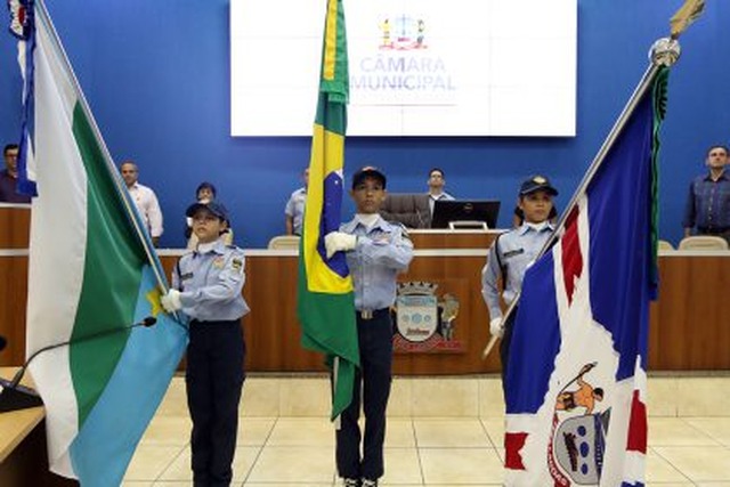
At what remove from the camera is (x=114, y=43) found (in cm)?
752

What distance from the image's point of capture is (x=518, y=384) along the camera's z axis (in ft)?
7.98

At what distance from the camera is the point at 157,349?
2236 mm

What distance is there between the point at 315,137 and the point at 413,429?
2121mm

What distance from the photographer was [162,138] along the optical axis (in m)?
7.60

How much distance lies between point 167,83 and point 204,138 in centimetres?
73

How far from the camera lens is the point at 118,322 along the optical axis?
204 cm

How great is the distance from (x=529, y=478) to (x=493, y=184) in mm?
5607

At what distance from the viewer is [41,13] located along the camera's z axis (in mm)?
1840

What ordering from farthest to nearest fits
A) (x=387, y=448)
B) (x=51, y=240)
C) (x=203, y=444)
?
(x=387, y=448)
(x=203, y=444)
(x=51, y=240)

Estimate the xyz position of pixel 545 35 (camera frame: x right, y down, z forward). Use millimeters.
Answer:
(1874, -2151, 7156)

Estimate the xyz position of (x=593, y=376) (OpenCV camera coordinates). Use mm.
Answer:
(682, 398, 2059)

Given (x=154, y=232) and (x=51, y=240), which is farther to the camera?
(x=154, y=232)

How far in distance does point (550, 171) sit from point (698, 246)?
9.18 ft

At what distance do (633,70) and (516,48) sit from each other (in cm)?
142

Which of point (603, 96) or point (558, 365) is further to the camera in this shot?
point (603, 96)

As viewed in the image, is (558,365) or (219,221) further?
(219,221)

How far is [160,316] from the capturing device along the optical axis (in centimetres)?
234

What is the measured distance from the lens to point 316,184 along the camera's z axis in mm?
2998

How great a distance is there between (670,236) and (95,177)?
22.9 ft

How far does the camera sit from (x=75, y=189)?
6.34 feet

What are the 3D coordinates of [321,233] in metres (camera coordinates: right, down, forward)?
(-0.19, -0.04, 3.01)

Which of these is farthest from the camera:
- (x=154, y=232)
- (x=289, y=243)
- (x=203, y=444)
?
(x=154, y=232)
